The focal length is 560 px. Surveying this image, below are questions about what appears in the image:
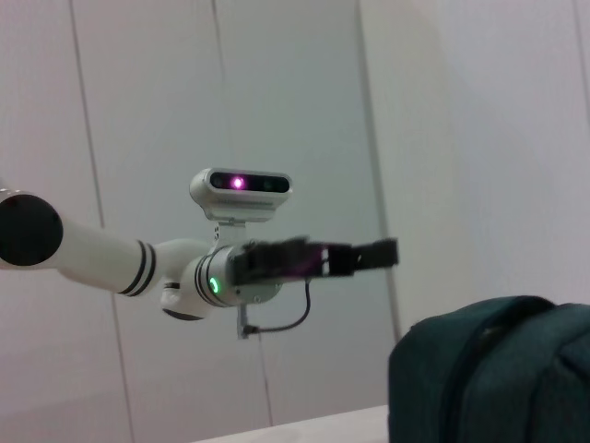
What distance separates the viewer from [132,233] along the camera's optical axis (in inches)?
57.27

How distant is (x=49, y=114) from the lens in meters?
1.43

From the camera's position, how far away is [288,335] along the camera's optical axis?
4.845 feet

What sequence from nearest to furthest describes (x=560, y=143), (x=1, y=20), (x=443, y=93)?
(x=560, y=143), (x=443, y=93), (x=1, y=20)

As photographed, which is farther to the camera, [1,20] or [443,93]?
[1,20]

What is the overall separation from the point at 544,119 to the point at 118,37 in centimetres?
108.3

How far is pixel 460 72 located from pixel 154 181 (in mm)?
836

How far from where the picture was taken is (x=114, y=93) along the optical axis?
4.680 ft

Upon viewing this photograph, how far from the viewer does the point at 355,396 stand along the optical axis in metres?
1.48

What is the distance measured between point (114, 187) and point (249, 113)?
1.300 feet

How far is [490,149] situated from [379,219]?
578 millimetres

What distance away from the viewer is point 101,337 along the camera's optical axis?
4.882 feet

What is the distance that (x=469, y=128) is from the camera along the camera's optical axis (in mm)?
920

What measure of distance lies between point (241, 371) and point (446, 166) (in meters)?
0.80

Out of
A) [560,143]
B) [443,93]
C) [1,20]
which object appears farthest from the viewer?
[1,20]

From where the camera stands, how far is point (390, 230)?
1.35 metres

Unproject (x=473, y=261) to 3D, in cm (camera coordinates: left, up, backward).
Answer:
(-29.8, -6.6, -97.0)

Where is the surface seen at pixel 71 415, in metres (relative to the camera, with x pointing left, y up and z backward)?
(0.607, -0.508, -1.490)

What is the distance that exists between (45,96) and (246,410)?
3.151 feet

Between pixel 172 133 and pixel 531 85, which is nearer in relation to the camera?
pixel 531 85

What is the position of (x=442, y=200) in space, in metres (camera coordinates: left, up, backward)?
(-0.266, 0.043, -1.050)

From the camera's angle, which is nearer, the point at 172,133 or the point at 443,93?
the point at 443,93

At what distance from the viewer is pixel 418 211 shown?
1.17 meters
